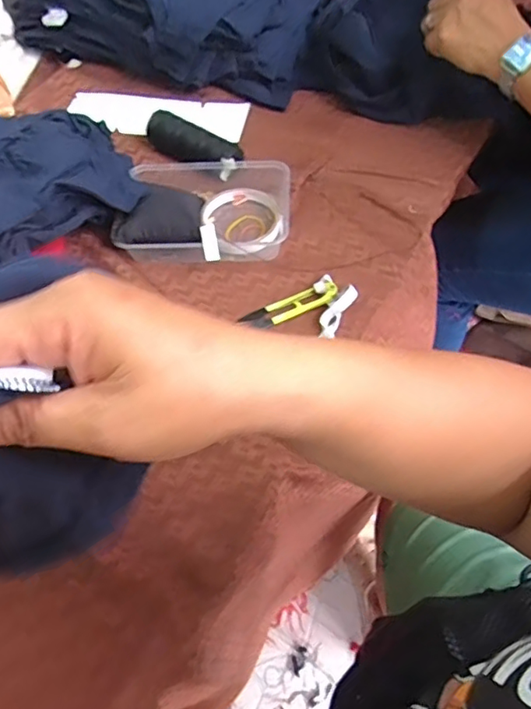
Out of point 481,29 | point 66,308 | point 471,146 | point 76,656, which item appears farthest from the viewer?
point 471,146

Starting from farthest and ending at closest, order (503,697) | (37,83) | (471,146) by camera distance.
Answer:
1. (37,83)
2. (471,146)
3. (503,697)

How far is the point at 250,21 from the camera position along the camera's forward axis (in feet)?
2.273

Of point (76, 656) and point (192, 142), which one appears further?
point (192, 142)

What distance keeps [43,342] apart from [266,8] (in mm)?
691

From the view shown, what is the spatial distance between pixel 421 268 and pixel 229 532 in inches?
12.91

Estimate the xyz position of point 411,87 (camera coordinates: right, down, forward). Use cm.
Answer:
(17.1, -31.3, 66.0)

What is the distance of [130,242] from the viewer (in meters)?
0.550

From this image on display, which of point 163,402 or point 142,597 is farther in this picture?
point 142,597

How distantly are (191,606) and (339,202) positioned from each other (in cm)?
42.0

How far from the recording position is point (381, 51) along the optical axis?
25.71 inches

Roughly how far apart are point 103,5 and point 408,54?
38.1 centimetres

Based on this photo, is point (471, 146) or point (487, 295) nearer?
point (471, 146)

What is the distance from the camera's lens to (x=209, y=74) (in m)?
0.706

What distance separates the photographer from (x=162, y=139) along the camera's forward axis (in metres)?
0.634

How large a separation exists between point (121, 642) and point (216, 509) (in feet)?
0.347

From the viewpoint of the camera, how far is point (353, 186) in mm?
621

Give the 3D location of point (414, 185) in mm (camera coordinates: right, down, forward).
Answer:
(164, -186, 619)

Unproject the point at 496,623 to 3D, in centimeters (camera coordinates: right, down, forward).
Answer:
(15.3, 17.9, 37.4)

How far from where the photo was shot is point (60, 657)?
359mm

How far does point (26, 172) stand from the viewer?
51.6cm

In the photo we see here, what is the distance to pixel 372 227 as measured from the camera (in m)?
0.583

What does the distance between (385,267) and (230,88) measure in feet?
1.106
